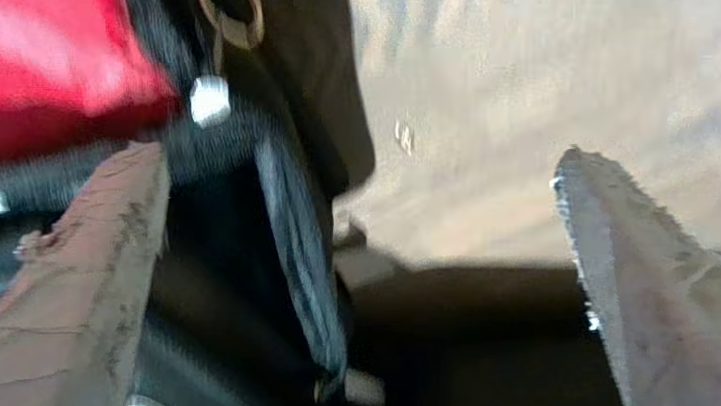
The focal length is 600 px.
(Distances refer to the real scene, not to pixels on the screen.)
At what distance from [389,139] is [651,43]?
14.4cm

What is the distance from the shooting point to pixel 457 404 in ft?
1.523

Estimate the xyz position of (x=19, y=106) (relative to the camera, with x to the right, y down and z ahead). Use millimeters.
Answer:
(-98, -28, 162)

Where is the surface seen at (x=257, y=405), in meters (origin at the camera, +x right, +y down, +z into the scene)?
(-0.044, 0.085, 0.244)

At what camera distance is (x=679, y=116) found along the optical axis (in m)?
0.352

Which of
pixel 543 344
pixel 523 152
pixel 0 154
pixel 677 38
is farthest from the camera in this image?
pixel 543 344

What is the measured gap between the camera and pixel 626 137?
36.6 centimetres

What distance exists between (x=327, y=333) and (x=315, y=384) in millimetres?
30

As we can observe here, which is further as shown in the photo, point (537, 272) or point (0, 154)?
point (537, 272)

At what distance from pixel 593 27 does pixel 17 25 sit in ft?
0.824

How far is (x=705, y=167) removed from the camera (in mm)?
394

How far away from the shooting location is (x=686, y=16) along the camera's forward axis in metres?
0.292

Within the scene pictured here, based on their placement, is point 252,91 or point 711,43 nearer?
point 252,91

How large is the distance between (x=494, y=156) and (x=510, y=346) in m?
0.176

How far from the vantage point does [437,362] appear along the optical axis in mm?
495

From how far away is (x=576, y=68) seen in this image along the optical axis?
0.318 m

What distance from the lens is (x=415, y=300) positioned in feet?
1.670
